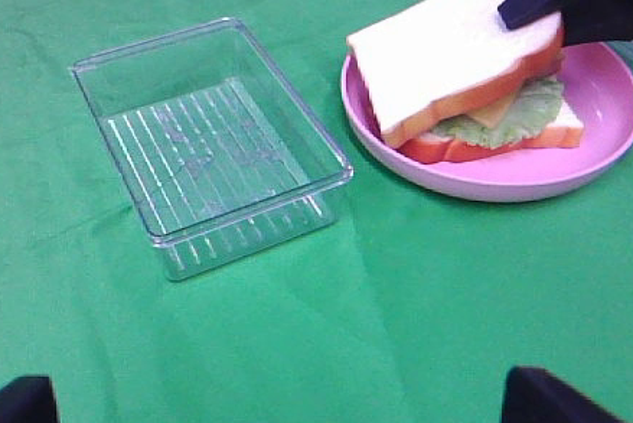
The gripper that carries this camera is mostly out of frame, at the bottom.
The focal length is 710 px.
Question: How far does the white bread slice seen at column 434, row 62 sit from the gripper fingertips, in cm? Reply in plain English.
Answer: The white bread slice seen at column 434, row 62 lies roughly 40.8 centimeters from the fingertips.

